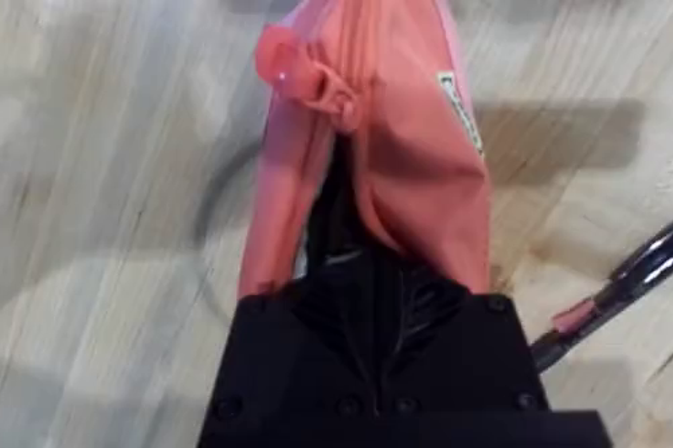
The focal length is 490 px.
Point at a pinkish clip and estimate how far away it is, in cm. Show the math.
Location: (285, 62)
Opposite edges: (270, 82), (306, 47)
Apparent span = √((306 - 270)² + (82 - 47)²) = 50 px
Real span ≈ 1.7 cm
Depth = focal length × real span / apparent span = 490 × 1.7 / 50 = 16.7 cm
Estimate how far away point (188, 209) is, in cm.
25.4
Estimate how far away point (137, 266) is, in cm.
26.6
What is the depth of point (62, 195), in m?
0.259
